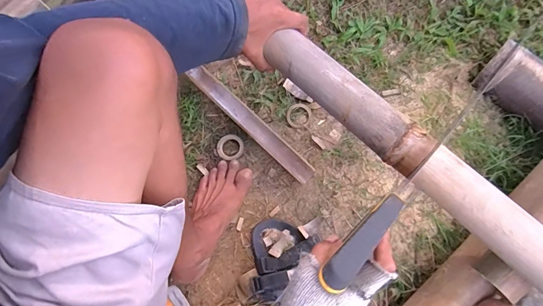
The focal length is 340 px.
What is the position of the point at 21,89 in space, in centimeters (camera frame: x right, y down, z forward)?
(-20.5, -5.2, 28.1)

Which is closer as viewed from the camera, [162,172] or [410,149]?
[162,172]

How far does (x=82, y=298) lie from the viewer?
36.1 cm

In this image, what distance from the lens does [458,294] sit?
1.731 ft

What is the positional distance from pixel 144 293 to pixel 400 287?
44.0cm

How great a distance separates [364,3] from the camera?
0.79 meters

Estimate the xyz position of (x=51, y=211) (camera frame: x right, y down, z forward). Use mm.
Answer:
(-208, 55, 323)

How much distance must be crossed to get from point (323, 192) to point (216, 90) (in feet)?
1.02

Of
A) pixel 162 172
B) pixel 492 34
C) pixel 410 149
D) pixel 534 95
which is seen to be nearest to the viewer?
pixel 162 172

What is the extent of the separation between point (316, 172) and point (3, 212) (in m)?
0.51

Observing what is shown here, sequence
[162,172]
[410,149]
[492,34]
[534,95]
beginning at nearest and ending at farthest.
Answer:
[162,172] → [410,149] → [534,95] → [492,34]

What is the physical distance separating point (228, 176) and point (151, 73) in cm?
40.3

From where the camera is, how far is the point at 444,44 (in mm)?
740

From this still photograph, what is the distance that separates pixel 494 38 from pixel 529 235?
0.48m

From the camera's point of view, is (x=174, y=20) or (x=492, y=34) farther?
(x=492, y=34)

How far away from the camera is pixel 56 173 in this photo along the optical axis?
1.057 ft

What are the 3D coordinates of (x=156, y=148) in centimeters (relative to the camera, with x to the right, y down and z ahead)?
(-12.5, -0.4, 37.3)

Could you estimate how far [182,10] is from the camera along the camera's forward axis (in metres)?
0.43

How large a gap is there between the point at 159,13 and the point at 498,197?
0.48m

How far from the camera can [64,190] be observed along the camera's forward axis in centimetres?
32.8

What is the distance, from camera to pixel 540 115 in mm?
634

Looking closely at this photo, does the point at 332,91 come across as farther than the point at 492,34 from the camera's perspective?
No

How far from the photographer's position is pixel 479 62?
2.289ft
